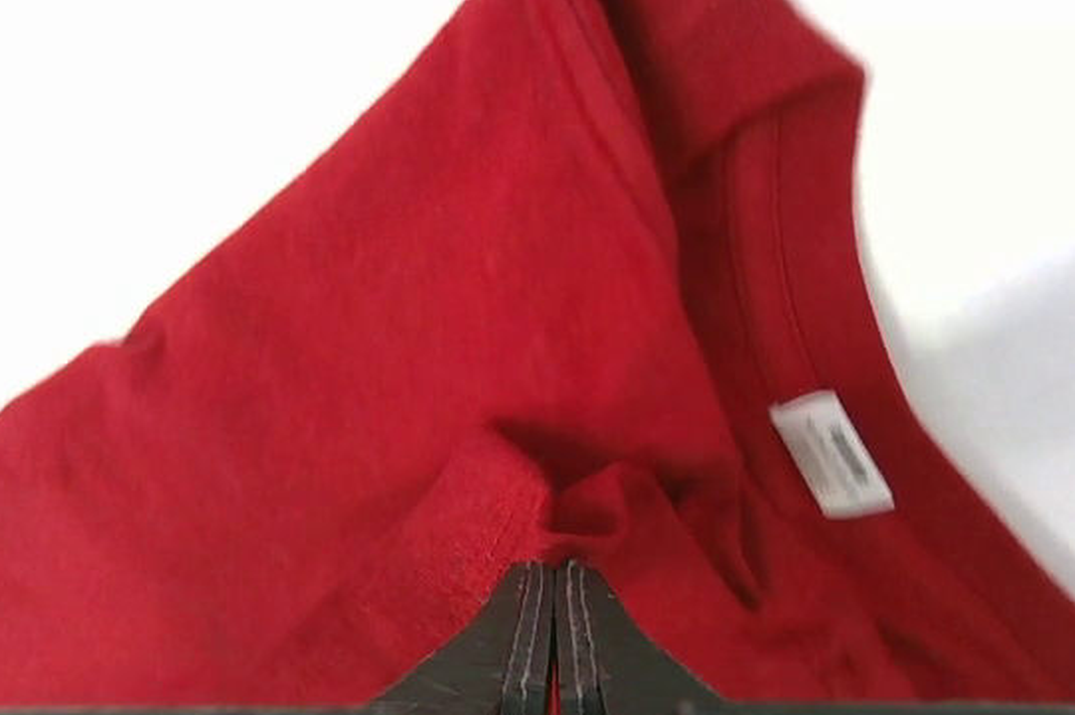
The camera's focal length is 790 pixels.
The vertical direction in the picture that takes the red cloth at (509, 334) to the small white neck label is down.
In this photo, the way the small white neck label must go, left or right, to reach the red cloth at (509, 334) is left.
